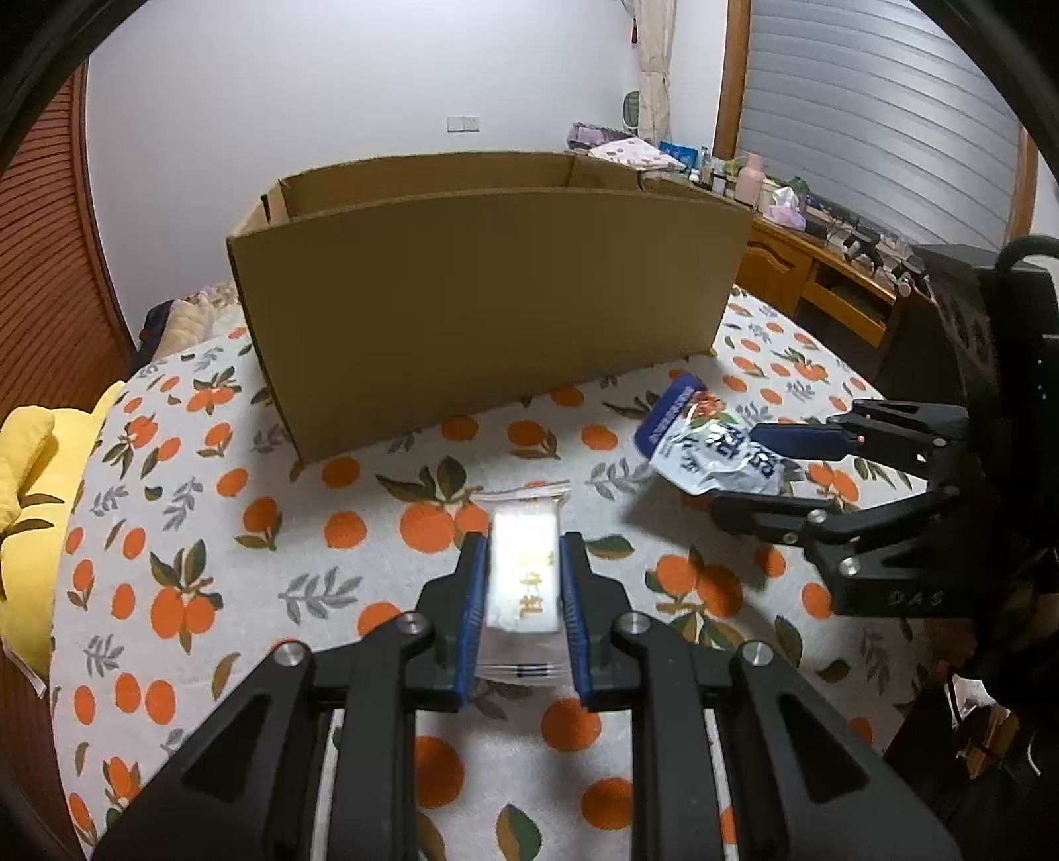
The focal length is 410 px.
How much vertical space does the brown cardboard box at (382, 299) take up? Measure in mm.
around 123 millimetres
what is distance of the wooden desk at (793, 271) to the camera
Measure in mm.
around 1073 millimetres
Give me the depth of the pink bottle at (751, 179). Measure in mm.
around 1253 millimetres
